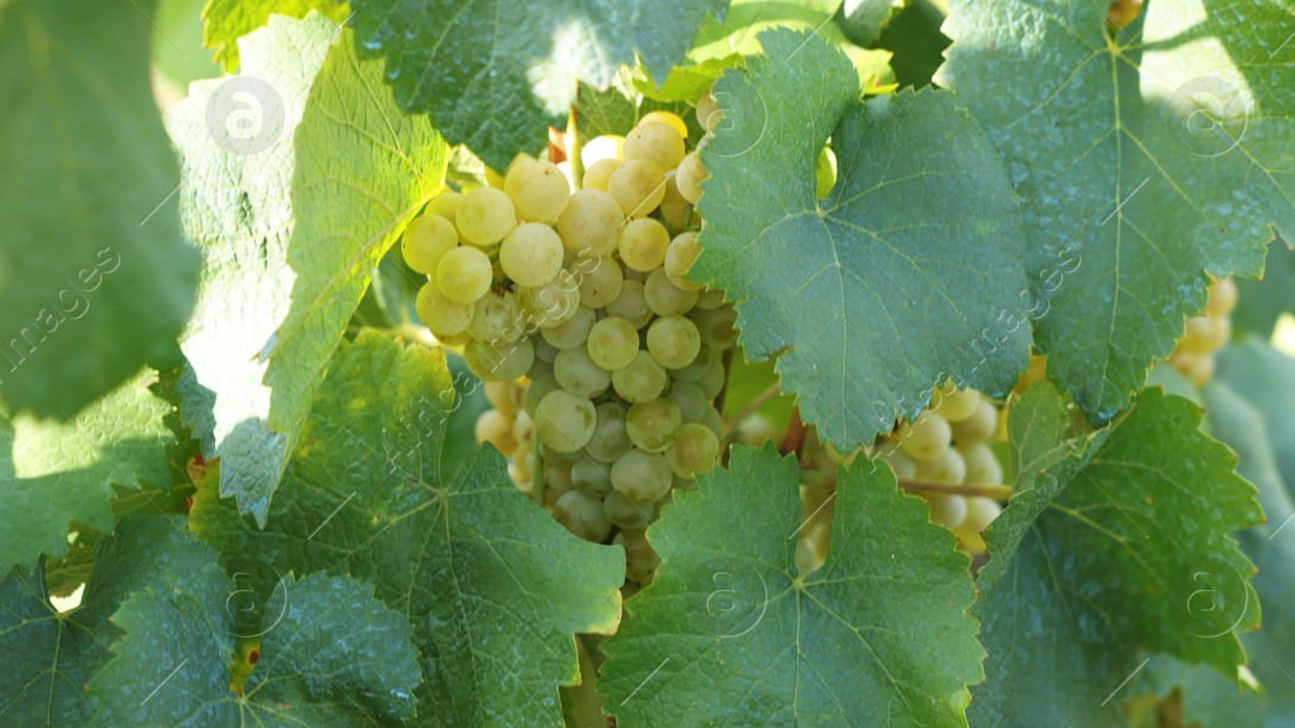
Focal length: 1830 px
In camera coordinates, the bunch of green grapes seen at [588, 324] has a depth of 54.9 cm.
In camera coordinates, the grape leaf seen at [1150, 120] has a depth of 56.3 cm.
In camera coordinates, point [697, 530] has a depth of 52.5 cm.
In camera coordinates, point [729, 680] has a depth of 51.9 cm.
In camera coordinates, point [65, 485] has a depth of 52.0 cm.
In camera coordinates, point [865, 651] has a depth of 52.8 cm.
